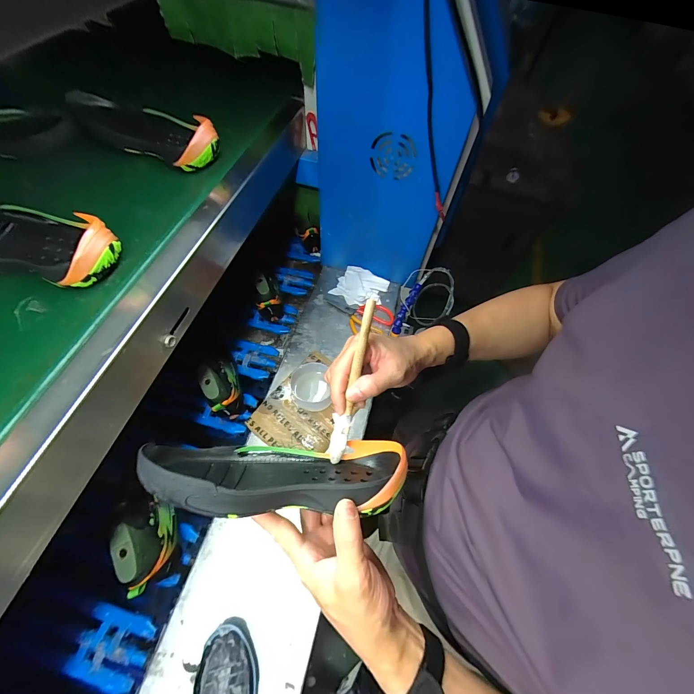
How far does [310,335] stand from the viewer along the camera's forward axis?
80.8 cm

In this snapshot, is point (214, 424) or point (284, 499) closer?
point (284, 499)

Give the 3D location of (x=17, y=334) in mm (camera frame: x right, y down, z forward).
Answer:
(-351, -13, 327)

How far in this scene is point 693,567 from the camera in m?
0.139

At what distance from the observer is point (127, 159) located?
52.1 centimetres

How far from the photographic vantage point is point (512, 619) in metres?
0.223

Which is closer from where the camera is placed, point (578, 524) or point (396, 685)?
point (578, 524)

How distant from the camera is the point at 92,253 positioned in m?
0.334

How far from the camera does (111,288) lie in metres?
0.364

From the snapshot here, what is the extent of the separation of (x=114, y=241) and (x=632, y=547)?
51.6 centimetres

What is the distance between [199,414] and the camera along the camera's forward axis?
28.46 inches

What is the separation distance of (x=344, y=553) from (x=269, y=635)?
42.2 cm

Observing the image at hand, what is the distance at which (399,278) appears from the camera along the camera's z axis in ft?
3.086

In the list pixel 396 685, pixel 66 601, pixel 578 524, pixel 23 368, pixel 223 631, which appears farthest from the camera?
pixel 66 601

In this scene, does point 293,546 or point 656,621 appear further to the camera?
point 293,546

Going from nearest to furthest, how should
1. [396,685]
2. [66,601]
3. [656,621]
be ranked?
[656,621]
[396,685]
[66,601]

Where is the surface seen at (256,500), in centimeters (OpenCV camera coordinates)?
(-7.8, 13.2, 26.3)

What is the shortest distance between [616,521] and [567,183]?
1.706 m

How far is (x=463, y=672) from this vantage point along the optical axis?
0.874 ft

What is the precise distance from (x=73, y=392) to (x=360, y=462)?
29.6 centimetres

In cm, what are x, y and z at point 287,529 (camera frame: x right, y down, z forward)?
(-5.6, 17.0, 28.7)

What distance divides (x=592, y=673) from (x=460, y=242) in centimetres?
156.3

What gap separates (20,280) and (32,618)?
0.552m
